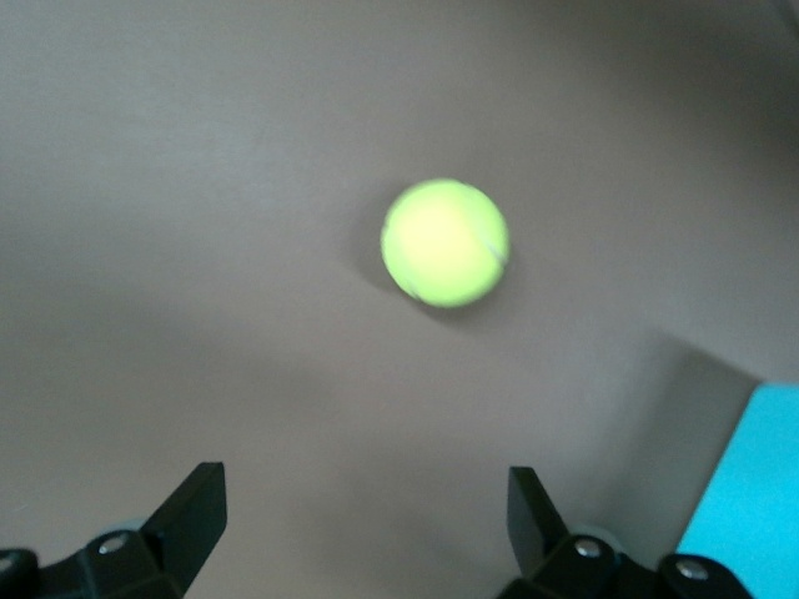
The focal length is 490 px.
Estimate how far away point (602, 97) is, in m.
0.297
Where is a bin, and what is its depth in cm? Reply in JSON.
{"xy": [762, 501], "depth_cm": 25.1}
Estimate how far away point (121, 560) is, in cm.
10.1
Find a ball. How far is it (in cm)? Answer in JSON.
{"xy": [446, 243], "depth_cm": 25.0}
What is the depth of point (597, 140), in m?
0.297
